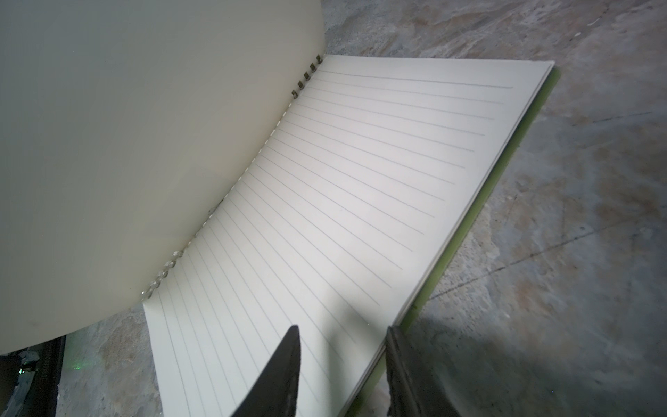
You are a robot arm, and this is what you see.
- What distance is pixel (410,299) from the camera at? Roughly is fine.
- Roughly 11 cm from the viewpoint.
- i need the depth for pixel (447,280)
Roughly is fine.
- About 10 cm from the camera.
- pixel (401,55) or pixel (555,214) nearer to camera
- Pixel (555,214) is closer.
